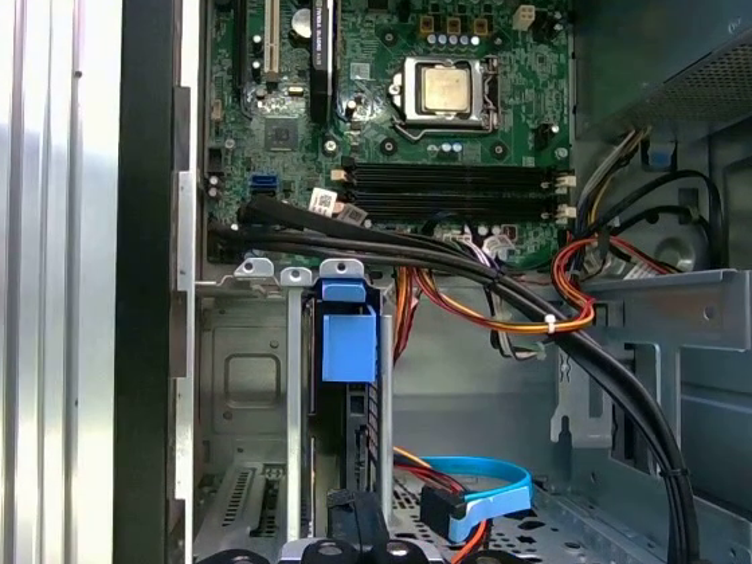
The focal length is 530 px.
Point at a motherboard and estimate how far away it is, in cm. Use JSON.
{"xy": [398, 101], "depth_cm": 35.2}
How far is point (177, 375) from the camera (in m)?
0.192
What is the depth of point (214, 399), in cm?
35.4
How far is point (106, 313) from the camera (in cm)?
35.8
